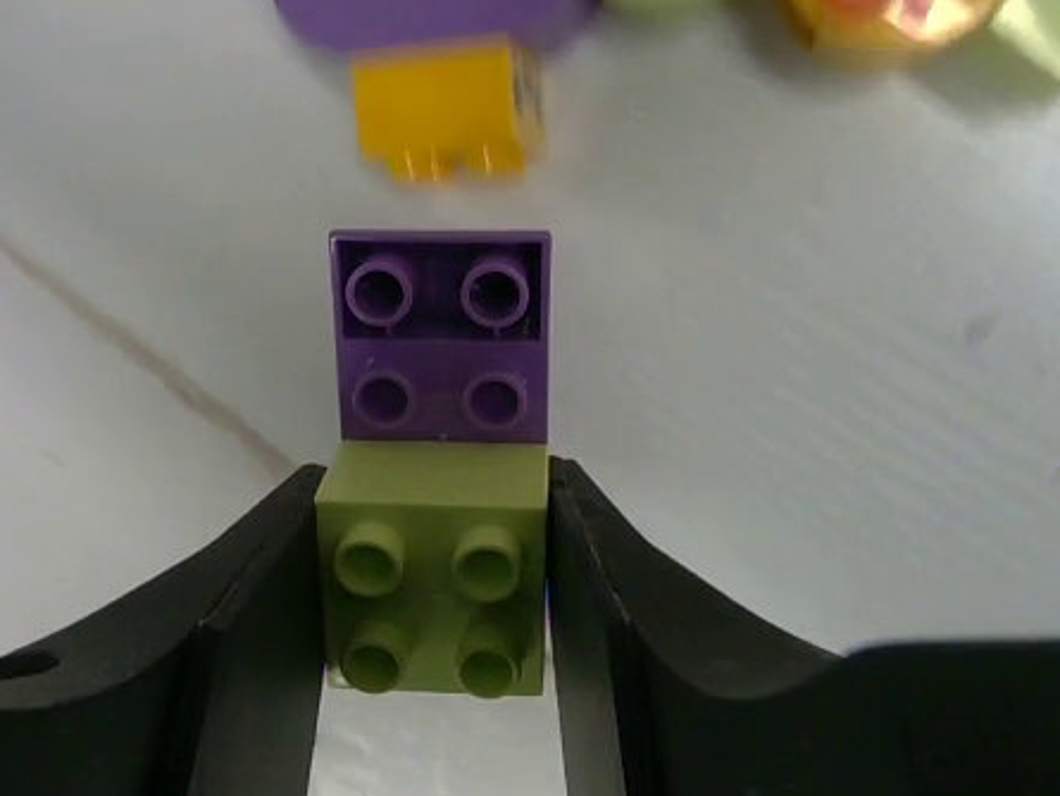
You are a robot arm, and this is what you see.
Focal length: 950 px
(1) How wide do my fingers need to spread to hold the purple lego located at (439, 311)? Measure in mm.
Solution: 30
